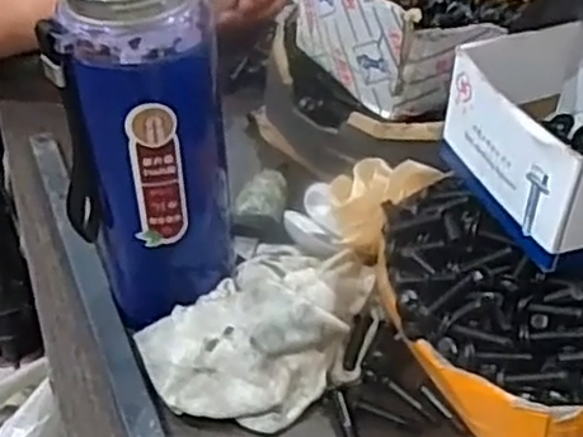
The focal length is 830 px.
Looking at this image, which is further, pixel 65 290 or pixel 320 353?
pixel 65 290

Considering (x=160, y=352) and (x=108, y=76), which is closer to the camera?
(x=108, y=76)

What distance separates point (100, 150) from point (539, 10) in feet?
0.819

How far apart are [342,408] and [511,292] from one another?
0.369 ft

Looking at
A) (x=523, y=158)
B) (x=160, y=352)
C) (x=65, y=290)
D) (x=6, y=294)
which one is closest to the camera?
(x=523, y=158)

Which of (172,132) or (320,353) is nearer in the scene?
(172,132)

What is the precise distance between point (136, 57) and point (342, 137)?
0.186m

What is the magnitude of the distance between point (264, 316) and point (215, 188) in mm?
80

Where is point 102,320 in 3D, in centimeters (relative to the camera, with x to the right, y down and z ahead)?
(-11.8, 6.4, 51.5)

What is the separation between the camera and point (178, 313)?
0.475 m

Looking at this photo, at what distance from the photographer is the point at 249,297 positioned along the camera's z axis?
1.589 ft

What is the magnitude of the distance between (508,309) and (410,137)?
15.2cm

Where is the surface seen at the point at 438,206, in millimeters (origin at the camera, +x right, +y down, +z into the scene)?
(84, -7, 478)

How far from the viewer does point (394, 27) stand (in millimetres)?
533

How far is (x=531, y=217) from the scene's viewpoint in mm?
420

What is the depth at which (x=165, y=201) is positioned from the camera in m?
0.448

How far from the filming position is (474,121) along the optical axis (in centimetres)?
45.4

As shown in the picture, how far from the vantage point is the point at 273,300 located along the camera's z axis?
48.0cm

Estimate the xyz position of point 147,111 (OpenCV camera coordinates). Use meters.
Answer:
(-0.071, -0.053, 0.417)

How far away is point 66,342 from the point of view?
1.673 ft

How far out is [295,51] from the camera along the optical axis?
63.0 cm

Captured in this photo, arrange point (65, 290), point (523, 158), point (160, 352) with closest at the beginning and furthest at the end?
point (523, 158) → point (160, 352) → point (65, 290)

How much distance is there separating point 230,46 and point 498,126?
37.9 centimetres
